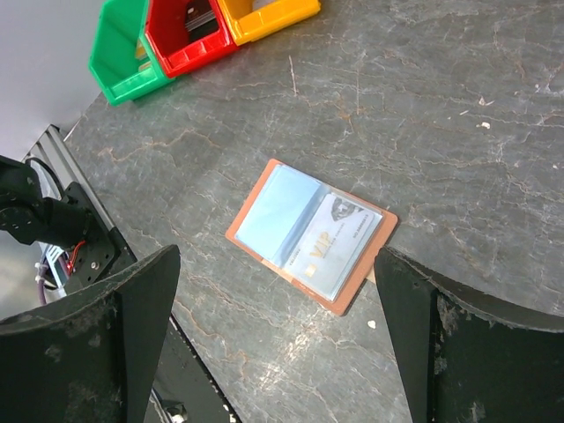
**Question:** If a person nudged the yellow bin at pixel 251,19 into line with the gripper, toward which side of the image would they nudge it?
**Answer:** right

**Question:** Direction to move the red bin at pixel 192,53 so it's aligned with the gripper (right/left, image frame)?
**Answer:** right

**Question:** Suppose the gripper extends 790 millimetres forward. Do the fingertips end up beyond the point level with the yellow bin at pixel 251,19?
**Answer:** Yes

